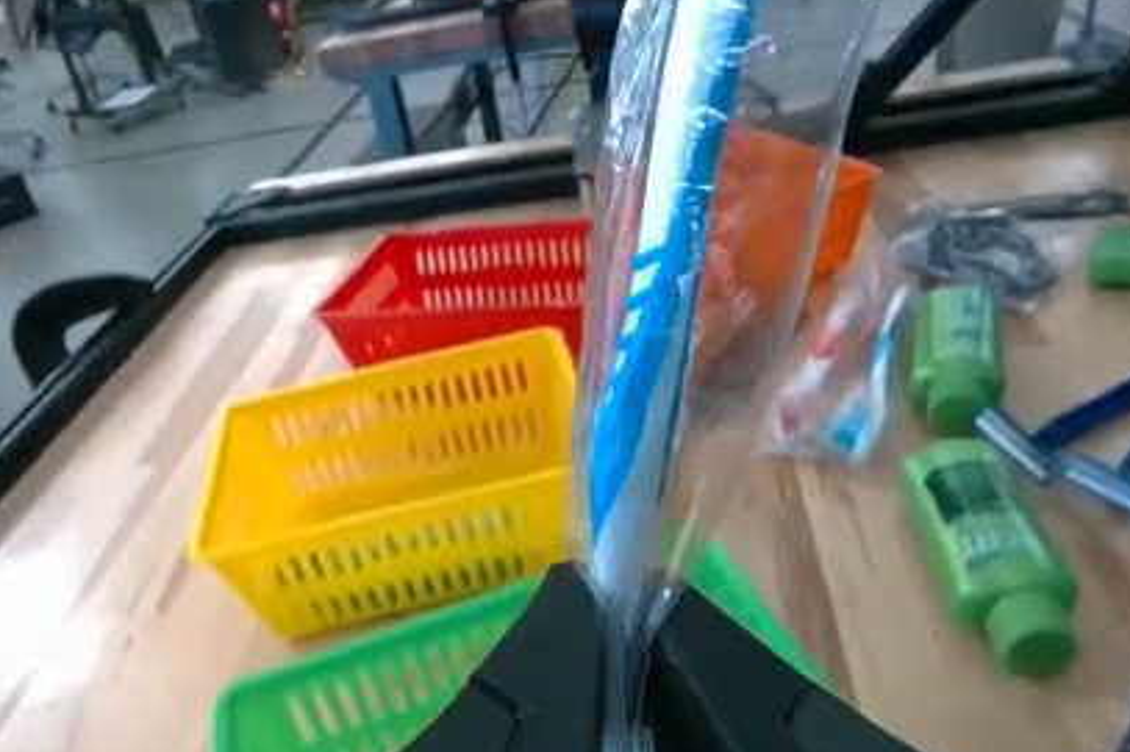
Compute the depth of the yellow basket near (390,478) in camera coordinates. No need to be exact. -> Approximately 43 centimetres.
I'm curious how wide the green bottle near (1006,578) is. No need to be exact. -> Approximately 4 centimetres.
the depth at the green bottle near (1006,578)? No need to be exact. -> Approximately 29 centimetres.
